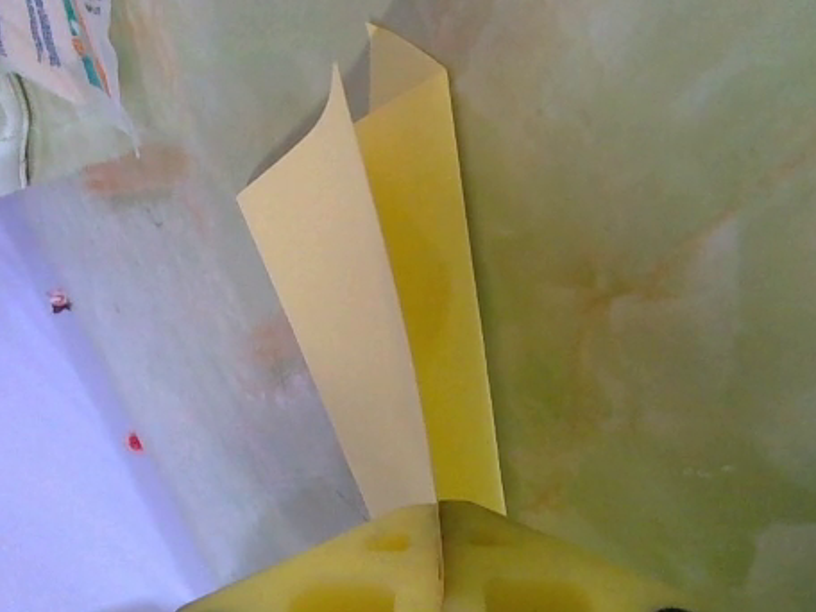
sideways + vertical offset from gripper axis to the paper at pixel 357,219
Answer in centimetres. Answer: Go 1.3 centimetres left and 3.1 centimetres up.
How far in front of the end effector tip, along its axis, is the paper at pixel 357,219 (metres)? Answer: The paper at pixel 357,219: 0.038 metres.
